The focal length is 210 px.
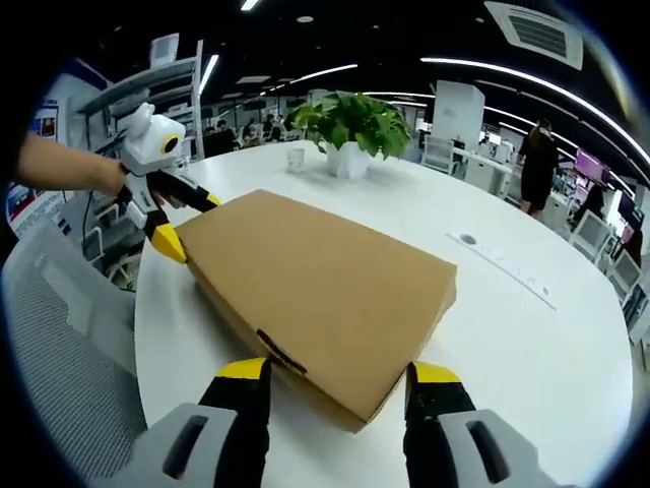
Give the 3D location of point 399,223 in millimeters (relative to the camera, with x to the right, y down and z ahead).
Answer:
(139, -79, 434)

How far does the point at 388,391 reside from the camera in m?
0.086

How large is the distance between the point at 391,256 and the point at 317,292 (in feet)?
0.222

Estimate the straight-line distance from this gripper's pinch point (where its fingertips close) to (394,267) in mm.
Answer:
66

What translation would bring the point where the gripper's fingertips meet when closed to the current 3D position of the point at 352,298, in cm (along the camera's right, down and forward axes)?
(0.1, -3.2, 0.5)

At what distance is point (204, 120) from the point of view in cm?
435.8

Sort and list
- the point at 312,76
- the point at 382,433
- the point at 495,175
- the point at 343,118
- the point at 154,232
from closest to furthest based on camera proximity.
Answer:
the point at 382,433 < the point at 154,232 < the point at 343,118 < the point at 495,175 < the point at 312,76

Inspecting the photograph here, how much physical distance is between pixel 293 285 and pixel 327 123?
587 millimetres

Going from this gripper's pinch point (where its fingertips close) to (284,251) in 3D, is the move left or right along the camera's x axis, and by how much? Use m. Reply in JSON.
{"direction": "left", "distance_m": 0.051}

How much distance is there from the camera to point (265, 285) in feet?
0.464

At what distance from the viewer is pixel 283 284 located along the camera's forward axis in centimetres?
14.2

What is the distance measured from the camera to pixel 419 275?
0.490ft

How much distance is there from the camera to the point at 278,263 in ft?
0.522

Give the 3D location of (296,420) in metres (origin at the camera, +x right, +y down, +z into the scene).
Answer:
(-0.033, 0.138, 0.146)

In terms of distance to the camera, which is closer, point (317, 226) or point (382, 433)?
point (382, 433)

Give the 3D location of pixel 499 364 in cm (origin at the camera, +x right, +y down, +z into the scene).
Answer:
(19.6, 12.3, 17.6)

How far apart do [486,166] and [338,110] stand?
2.757 meters

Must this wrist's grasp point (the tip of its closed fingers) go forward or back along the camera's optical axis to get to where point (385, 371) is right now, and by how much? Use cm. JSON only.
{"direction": "back", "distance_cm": 3.4}

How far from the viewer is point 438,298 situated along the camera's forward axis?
5.20 inches

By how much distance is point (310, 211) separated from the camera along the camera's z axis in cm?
23.0

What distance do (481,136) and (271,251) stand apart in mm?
6385

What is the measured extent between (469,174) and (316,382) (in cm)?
322.3

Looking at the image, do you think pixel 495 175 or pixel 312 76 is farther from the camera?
pixel 312 76

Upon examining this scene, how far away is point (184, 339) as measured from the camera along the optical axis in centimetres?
19.8

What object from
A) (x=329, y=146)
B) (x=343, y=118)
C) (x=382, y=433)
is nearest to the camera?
(x=382, y=433)

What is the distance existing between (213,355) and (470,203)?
763mm
